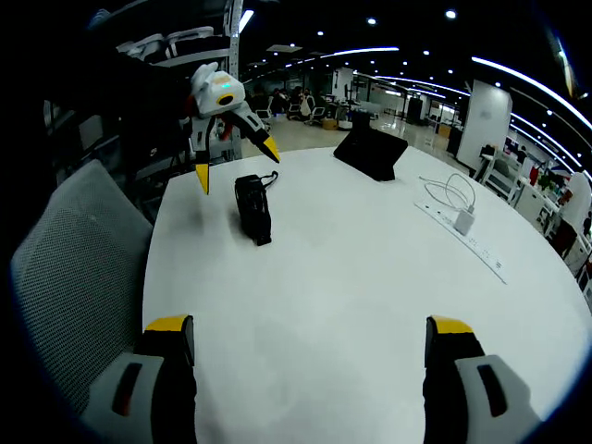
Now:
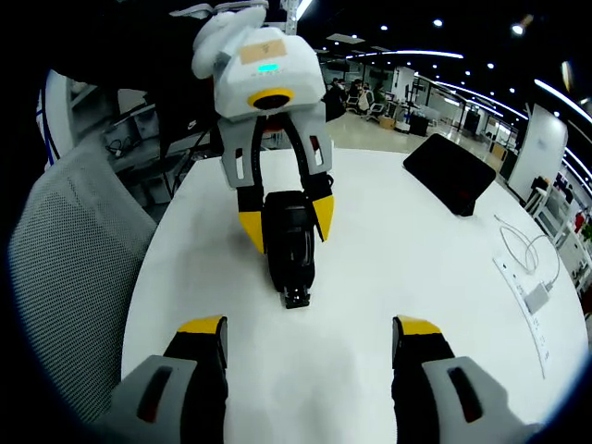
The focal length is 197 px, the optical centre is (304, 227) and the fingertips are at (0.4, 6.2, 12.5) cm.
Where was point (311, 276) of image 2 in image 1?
[268, 222]
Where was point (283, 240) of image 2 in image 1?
[249, 198]
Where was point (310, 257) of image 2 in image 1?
[266, 208]
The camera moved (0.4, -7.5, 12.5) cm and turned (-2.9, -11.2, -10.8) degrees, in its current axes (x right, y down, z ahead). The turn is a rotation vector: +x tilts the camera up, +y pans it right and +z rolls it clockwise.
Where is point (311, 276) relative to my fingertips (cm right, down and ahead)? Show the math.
Same point in image 1: (268, 222)
Lens distortion: small
Without the rotation = (268, 222) rotated by (2.9, 11.2, 10.8) degrees = (309, 209)
Disparity in y = 209 - 276 = -67 px
Pixels from centre = 209 - 227 = -18 px
Depth = (focal length * move down - pixels from centre * move ahead) / disparity = (197 * (-7.5) - (-18) * 12.5) / (-67) = (-1477.5 - (-225)) / (-67) = -1252.5 / (-67) = 18.7 cm
Right of the camera = (x - centre x) * depth / focal length = (311 - 304) * 18.7 / 197 = 0.7 cm
Down from the camera = (y - centre y) * depth / focal length = (276 - 227) * 18.7 / 197 = 4.7 cm
Offset = (right, down, depth) - fingertips = (0.7, 4.7, 18.7) - (0.4, 6.2, 12.5) = (0.3, -1.5, 6.2) cm
If I closed now, would that point be between the fingertips? no
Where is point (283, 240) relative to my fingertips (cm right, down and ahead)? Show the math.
Same point in image 1: (249, 198)
Lens distortion: small
Without the rotation = (249, 198) rotated by (2.9, 11.2, 10.8) degrees = (295, 183)
Disparity in y = 183 - 240 = -57 px
Pixels from centre = 183 - 227 = -44 px
Depth = (focal length * move down - pixels from centre * move ahead) / disparity = (197 * (-7.5) - (-44) * 12.5) / (-57) = (-1477.5 - (-550)) / (-57) = -927.5 / (-57) = 16.3 cm
Right of the camera = (x - centre x) * depth / focal length = (283 - 304) * 16.3 / 197 = -1.7 cm
Down from the camera = (y - centre y) * depth / focal length = (240 - 227) * 16.3 / 197 = 1.1 cm
Offset = (right, down, depth) - fingertips = (-1.7, 1.1, 16.3) - (0.4, 6.2, 12.5) = (-2.1, -5.1, 3.8) cm
If I closed now, would that point be between the fingertips? no
